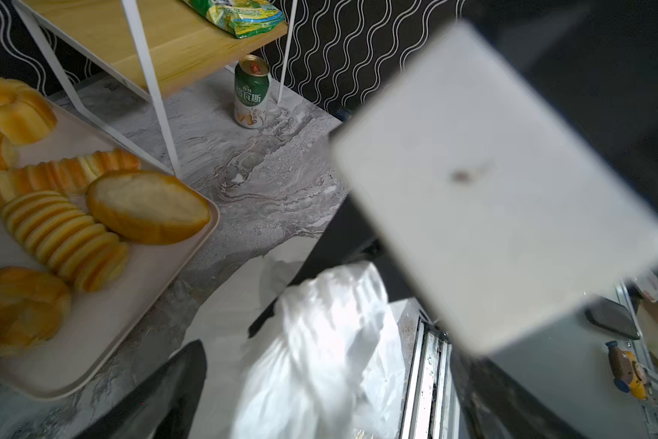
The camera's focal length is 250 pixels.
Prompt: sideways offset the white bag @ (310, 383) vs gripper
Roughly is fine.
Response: 5 mm left

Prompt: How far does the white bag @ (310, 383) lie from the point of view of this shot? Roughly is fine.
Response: 76 mm

